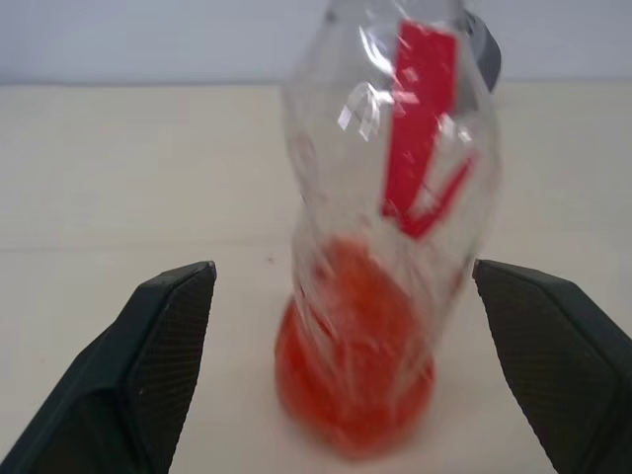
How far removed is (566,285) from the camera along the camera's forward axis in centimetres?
7.6

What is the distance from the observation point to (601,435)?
61 mm

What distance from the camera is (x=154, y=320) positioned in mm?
67

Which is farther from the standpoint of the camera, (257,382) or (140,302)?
(257,382)

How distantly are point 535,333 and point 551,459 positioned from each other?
23 mm

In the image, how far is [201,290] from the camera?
0.093 meters

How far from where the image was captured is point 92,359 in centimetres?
6.1

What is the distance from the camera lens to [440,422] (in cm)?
14.5

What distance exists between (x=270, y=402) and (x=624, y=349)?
0.121 meters

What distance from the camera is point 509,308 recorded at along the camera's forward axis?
0.086m

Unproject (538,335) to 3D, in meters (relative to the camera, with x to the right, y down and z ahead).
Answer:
(0.044, 0.019, 0.075)

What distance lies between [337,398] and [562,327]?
0.082m

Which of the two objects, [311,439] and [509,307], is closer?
[509,307]

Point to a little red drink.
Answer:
(354, 379)

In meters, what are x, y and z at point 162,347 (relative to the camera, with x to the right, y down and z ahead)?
(-0.027, 0.019, 0.068)

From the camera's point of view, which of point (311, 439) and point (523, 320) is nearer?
point (523, 320)

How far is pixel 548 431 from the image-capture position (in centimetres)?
7.3

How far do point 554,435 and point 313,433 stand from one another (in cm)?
9.8
